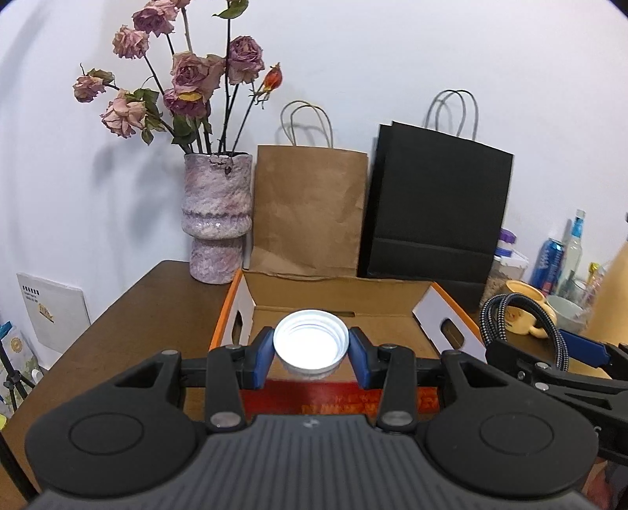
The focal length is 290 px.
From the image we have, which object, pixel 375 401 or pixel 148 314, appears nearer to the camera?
pixel 375 401

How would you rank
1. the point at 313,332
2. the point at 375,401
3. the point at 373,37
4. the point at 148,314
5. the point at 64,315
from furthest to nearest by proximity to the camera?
the point at 64,315
the point at 373,37
the point at 148,314
the point at 375,401
the point at 313,332

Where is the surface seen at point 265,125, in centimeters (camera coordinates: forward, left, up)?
(53.1, 9.3, 26.9)

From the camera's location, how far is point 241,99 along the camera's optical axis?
0.510m

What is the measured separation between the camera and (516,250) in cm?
61.4

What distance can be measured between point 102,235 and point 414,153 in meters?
0.751

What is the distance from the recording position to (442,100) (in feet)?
1.628

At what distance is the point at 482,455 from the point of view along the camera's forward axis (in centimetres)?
4.2

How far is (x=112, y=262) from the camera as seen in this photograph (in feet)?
2.142

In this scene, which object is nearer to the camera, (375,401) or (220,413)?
(220,413)

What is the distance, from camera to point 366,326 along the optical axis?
18.25 inches

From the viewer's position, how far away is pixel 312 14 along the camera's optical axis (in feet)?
1.429

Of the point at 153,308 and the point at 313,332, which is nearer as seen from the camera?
the point at 313,332

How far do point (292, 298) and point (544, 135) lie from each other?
70.5cm

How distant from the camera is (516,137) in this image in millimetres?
509

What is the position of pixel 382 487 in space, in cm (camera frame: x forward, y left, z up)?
(3.9, -1.2, -4.0)

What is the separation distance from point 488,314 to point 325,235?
38.0cm

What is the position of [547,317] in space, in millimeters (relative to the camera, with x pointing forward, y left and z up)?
(176, -188, -44)

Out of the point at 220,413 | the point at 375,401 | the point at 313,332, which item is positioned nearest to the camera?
the point at 220,413

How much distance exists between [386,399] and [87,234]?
2.785ft

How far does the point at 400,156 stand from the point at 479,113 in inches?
10.53

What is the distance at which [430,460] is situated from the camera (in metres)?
0.045

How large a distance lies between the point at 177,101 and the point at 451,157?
1.454 ft
